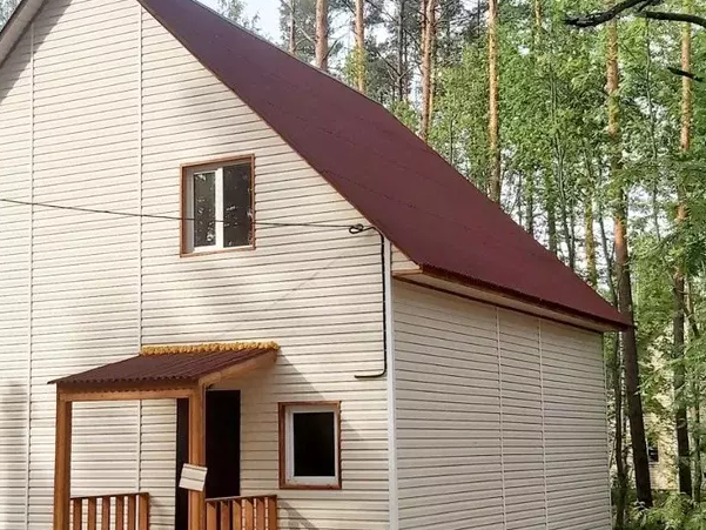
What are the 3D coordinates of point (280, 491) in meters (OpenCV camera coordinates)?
(-0.79, 2.46, 11.48)

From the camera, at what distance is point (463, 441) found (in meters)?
12.7

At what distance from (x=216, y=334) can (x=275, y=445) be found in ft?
4.92

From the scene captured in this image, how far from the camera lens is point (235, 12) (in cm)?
3726

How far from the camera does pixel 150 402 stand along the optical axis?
12.6m

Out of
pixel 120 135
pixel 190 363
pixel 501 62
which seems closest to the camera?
pixel 190 363

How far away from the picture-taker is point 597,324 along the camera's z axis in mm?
16816

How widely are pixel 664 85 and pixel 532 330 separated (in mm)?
9873

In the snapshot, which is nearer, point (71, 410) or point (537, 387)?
point (71, 410)

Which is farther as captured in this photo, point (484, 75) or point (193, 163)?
point (484, 75)

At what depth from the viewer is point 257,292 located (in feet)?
39.3

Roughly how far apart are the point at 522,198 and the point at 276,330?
68.1ft

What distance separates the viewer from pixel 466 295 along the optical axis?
1299 cm

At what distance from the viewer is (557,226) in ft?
101

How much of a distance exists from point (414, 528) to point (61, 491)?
12.5ft

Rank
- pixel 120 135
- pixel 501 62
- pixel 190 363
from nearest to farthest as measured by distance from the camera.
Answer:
1. pixel 190 363
2. pixel 120 135
3. pixel 501 62

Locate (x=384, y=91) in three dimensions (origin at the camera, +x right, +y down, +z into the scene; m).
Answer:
(1.06, -5.78, 35.53)

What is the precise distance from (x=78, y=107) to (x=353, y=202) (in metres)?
4.46

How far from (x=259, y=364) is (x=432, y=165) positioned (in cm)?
693

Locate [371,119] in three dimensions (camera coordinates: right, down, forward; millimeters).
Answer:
(300, -2305, 16894)

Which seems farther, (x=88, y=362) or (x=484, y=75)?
(x=484, y=75)

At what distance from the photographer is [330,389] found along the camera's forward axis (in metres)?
11.4

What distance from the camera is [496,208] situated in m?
18.2
